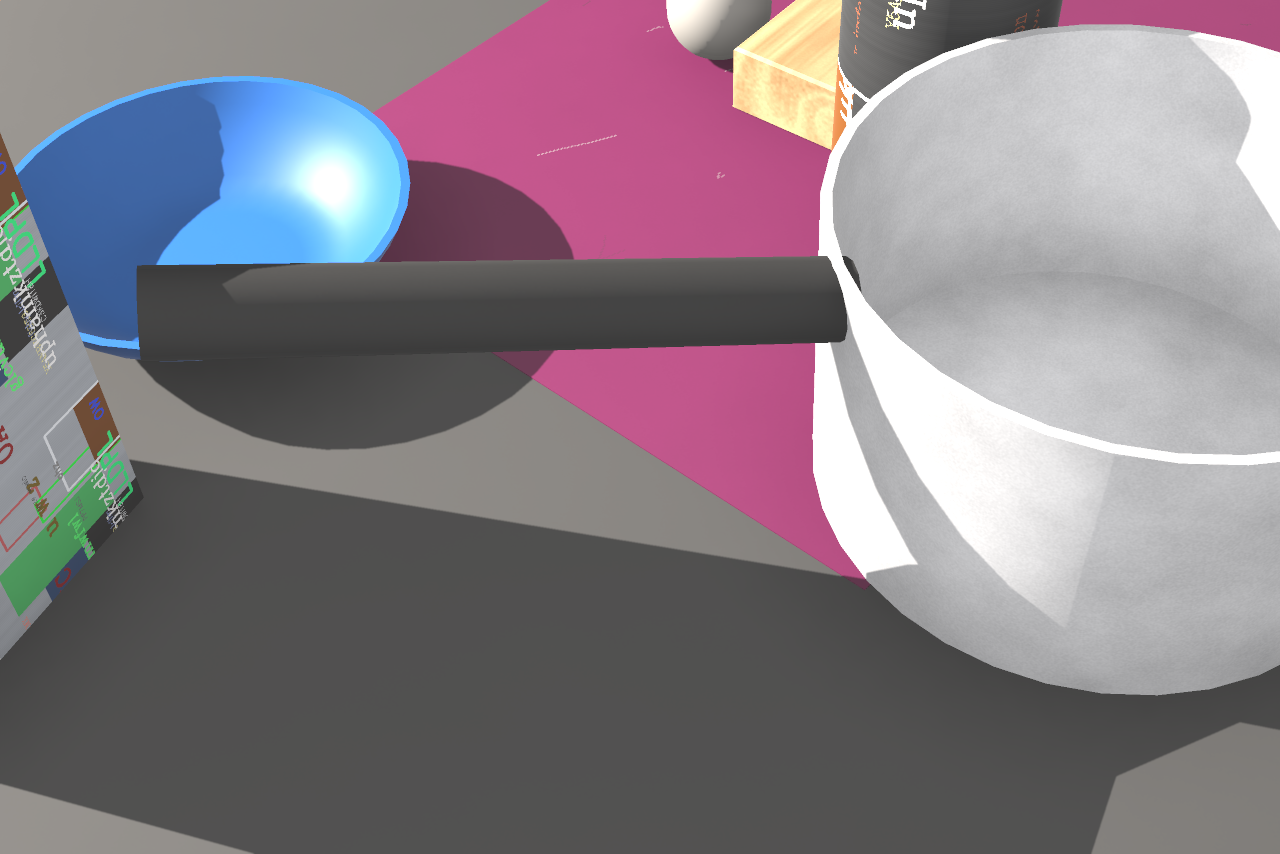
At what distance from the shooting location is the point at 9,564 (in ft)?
1.438

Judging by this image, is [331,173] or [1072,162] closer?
[1072,162]

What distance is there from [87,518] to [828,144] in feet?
0.939

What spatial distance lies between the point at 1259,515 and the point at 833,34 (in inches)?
11.05

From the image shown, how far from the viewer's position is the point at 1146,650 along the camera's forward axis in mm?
414

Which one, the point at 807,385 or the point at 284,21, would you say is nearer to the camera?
the point at 807,385

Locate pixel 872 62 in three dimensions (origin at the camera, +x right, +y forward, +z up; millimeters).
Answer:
(70, 491, 110)

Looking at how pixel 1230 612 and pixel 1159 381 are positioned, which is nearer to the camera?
pixel 1230 612

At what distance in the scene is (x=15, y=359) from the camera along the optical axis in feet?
1.364

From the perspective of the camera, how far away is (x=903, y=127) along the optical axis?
0.468 meters

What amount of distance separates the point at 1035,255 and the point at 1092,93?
0.063 metres

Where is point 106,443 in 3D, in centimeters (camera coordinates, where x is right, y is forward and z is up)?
(-15.1, 46.1, -0.5)

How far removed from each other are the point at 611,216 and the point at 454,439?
0.113 m

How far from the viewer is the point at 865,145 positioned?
17.84 inches

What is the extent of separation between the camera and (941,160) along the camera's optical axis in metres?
0.489

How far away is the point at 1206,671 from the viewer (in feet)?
1.387

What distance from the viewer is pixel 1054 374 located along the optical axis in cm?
50.4
